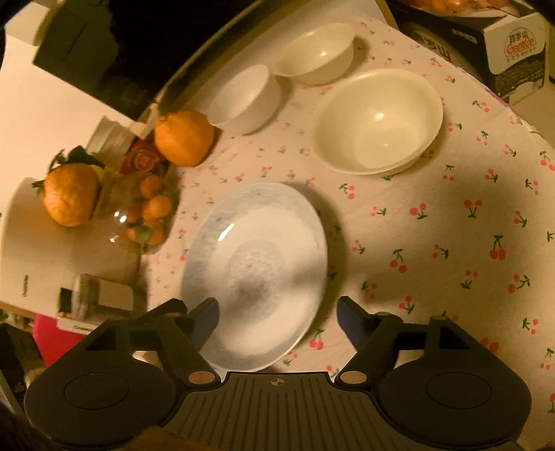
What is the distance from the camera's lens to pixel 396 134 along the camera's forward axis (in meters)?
0.202

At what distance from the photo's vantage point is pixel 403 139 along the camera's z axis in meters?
0.196

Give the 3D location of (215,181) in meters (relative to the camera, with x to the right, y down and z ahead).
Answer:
(-0.088, -0.081, 0.350)

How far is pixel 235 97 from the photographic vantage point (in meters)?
0.344

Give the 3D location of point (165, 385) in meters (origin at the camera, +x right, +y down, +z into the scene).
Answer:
(-0.026, 0.034, 0.050)

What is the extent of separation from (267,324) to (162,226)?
0.251m

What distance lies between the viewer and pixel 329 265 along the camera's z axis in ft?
0.679

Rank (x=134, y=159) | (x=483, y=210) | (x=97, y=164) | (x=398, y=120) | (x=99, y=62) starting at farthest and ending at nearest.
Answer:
(x=134, y=159) → (x=97, y=164) → (x=99, y=62) → (x=398, y=120) → (x=483, y=210)

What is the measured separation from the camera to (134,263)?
422 mm

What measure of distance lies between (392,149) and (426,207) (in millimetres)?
63

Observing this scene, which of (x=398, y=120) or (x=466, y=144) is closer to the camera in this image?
(x=466, y=144)

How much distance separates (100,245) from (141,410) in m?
0.429

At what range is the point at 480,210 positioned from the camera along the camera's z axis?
0.142 meters

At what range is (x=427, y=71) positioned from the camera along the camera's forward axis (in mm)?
192

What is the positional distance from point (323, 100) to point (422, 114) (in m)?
0.091

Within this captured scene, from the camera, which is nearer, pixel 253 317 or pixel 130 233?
pixel 253 317

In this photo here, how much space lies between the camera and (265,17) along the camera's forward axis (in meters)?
0.294

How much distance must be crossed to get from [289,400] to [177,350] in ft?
0.123

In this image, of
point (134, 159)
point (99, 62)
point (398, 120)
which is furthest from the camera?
point (134, 159)

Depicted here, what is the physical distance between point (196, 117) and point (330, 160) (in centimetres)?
26.2

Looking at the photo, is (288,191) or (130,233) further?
(130,233)

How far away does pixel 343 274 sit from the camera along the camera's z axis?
7.76 inches

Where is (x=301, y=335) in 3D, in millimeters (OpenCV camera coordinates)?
(16, 69, 176)
